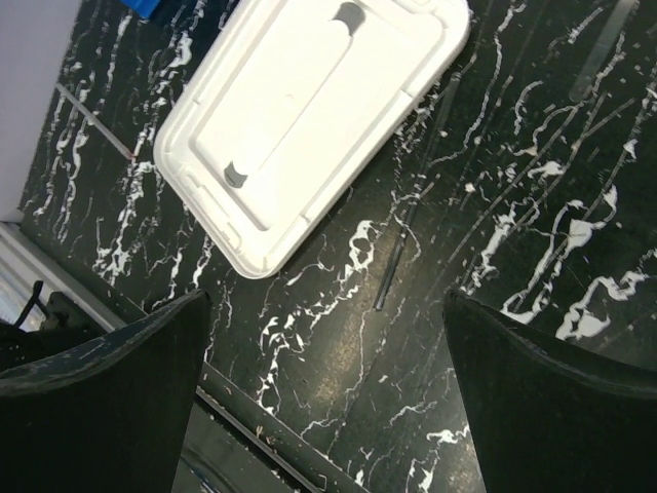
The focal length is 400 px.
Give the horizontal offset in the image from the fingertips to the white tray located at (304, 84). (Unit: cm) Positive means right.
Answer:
-2.3
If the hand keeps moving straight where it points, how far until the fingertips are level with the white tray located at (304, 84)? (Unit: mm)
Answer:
278
